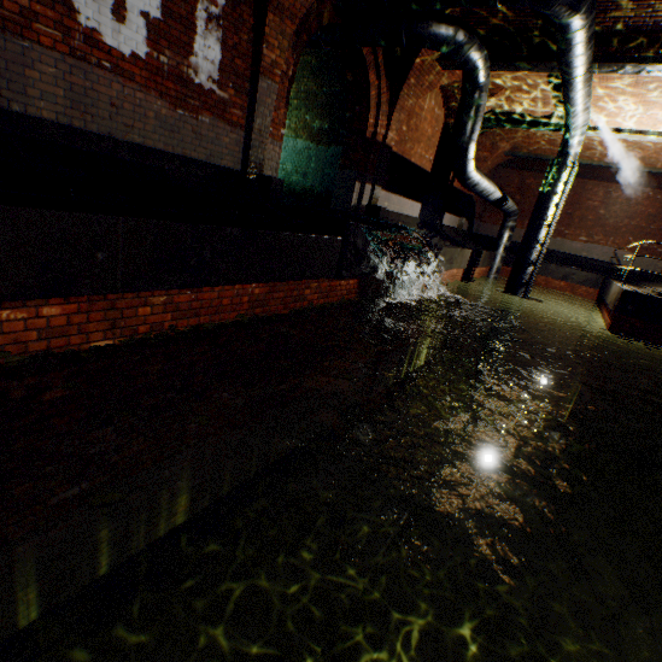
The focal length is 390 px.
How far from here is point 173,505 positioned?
17.4 feet

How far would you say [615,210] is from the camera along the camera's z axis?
19933mm

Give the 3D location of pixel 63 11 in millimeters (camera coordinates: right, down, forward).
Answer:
(-2995, -3576, 4439)

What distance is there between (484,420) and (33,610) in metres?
11.9

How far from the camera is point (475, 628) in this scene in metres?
5.91

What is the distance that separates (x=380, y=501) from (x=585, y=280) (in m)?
17.2

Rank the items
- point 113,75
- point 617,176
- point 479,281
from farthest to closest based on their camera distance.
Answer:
point 617,176 > point 479,281 > point 113,75

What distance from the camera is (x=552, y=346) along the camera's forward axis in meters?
20.4

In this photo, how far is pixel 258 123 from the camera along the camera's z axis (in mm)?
6959

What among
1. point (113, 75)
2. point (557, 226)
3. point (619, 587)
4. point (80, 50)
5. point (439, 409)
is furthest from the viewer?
point (557, 226)

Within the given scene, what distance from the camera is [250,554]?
19.3 ft

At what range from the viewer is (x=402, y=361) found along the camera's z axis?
470 inches

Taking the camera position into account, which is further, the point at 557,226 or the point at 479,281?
the point at 557,226

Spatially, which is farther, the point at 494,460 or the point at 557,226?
the point at 557,226

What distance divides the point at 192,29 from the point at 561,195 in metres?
11.8

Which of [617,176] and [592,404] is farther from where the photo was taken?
[617,176]

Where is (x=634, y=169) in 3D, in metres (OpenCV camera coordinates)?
(12.24, -6.48, 15.57)

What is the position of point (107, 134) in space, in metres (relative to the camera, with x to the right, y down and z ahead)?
(-2.95, -2.60, 5.20)

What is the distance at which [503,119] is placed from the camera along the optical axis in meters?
13.4

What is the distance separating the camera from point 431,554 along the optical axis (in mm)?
7195

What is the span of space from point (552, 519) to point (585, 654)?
11.2 feet

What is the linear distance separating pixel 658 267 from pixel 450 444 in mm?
16921

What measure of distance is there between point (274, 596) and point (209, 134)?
724 cm
